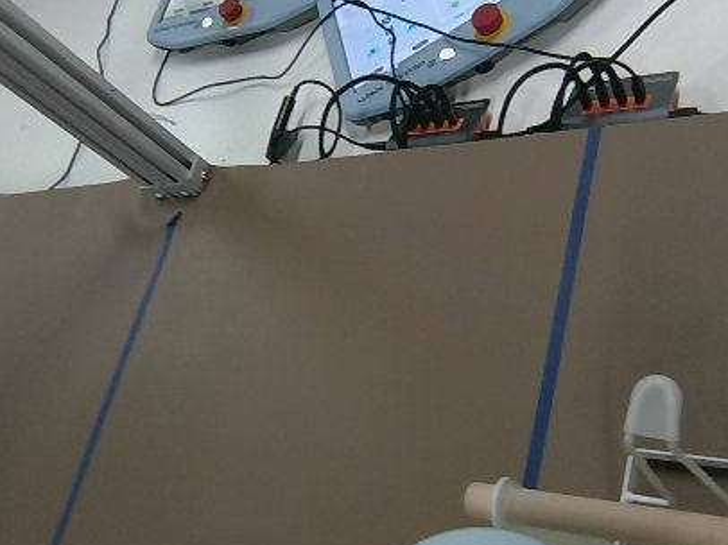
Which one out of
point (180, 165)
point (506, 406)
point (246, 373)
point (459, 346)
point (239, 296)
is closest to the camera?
point (506, 406)

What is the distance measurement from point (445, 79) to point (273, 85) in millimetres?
266

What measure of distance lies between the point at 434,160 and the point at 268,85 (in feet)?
1.319

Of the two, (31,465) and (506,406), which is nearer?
(506,406)

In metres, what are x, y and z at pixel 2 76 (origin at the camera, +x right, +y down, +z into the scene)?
(-0.277, -0.151, 0.658)

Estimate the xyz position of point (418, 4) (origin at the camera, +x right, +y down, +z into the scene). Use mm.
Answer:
(57, -280, 869)

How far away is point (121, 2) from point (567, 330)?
101.8 centimetres

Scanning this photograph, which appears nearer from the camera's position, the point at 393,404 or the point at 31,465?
the point at 393,404

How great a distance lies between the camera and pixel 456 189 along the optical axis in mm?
627

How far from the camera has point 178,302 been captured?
73.8cm

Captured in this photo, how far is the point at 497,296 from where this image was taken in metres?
0.564

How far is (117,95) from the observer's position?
70.2 centimetres

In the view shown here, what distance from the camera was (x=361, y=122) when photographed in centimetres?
85.6

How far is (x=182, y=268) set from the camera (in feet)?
2.479

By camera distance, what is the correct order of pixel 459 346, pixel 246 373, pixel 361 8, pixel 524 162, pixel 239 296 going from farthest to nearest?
pixel 361 8 → pixel 239 296 → pixel 246 373 → pixel 524 162 → pixel 459 346

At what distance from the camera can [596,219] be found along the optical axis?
0.549 m

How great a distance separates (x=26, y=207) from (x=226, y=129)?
0.782 feet

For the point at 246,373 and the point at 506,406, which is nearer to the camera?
the point at 506,406

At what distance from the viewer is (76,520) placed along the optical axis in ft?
2.236

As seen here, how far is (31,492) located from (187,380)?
0.579ft

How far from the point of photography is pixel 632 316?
0.505 m

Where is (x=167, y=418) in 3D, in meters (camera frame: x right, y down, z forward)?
(-0.158, 0.118, 0.679)

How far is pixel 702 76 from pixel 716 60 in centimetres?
1.8
